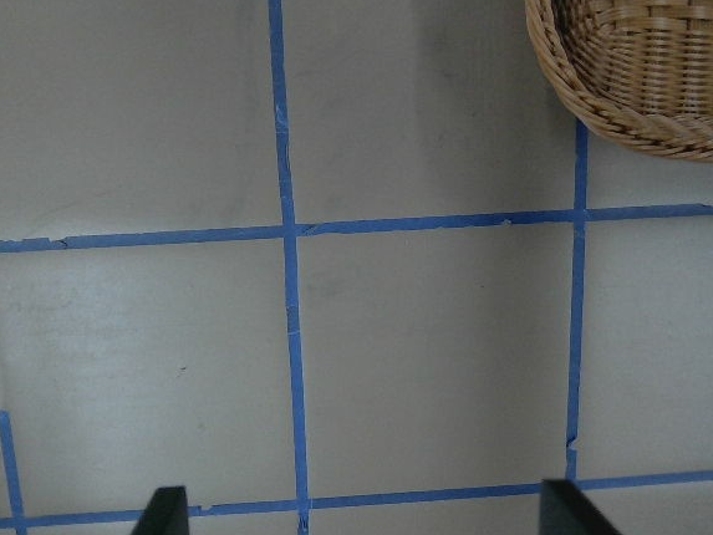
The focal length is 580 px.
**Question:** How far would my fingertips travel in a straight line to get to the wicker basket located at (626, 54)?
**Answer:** Around 425 mm

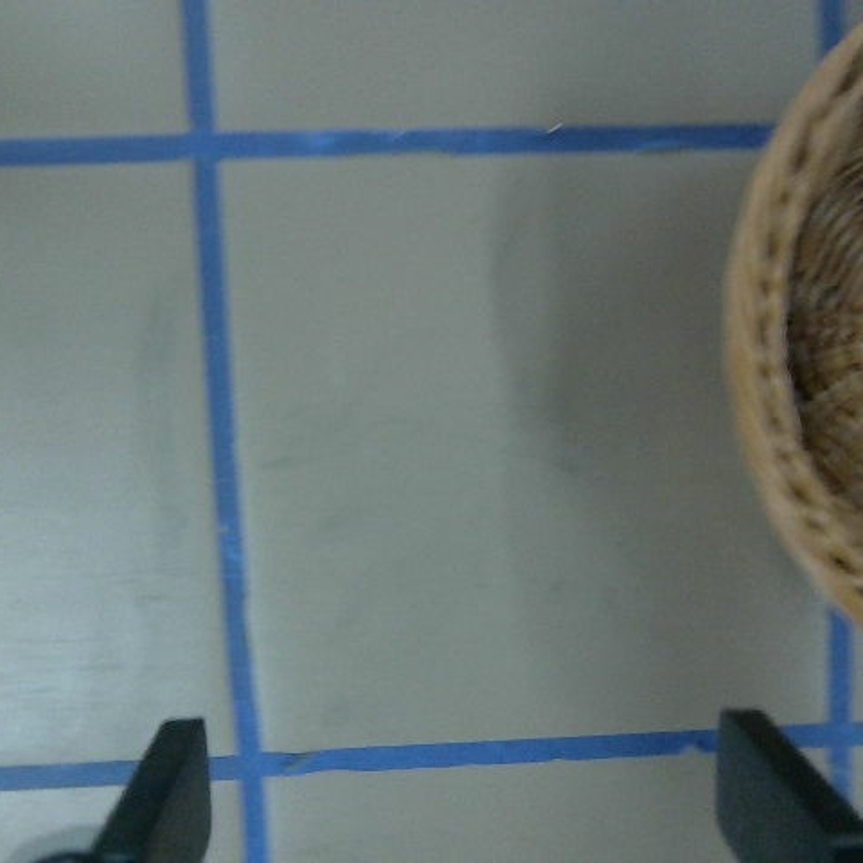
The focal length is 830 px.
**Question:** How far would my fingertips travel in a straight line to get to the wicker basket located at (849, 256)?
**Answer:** Around 253 mm

